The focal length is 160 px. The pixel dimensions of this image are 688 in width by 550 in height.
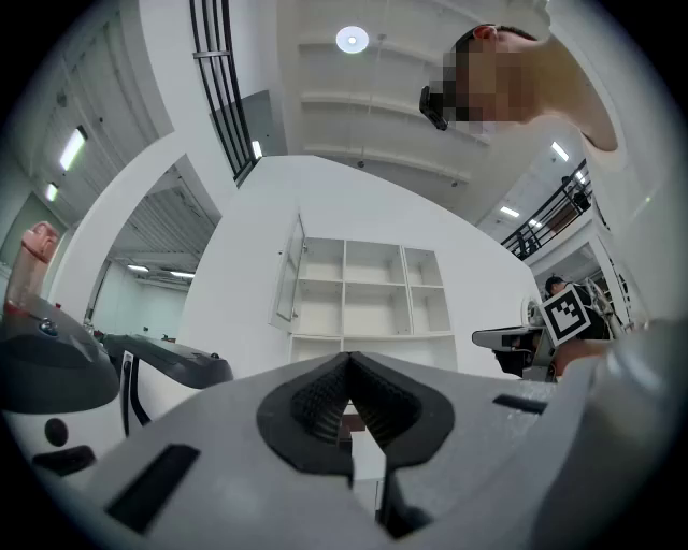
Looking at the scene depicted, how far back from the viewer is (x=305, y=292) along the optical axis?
3.809 feet

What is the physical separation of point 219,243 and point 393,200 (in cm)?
193.4

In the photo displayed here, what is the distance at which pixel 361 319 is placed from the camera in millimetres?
1114

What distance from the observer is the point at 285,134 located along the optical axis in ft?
9.291

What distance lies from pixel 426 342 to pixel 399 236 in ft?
3.178

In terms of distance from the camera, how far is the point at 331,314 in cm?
111.3

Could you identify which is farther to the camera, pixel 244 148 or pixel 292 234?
pixel 244 148

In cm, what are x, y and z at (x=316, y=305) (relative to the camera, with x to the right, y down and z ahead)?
(-20.1, 22.9, 113.3)

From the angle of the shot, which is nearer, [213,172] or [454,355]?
[454,355]

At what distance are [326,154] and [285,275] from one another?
515.6 centimetres

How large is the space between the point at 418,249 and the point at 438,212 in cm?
104.2

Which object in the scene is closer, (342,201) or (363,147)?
(342,201)

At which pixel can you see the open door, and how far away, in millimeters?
(287,270), 740 millimeters

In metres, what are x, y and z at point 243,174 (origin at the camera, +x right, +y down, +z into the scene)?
(-1.500, -1.473, 1.957)

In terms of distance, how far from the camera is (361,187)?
184.2 cm

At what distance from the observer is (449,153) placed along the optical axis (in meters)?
3.848

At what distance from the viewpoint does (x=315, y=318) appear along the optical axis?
109.1 centimetres

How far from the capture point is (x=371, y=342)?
1.051 metres
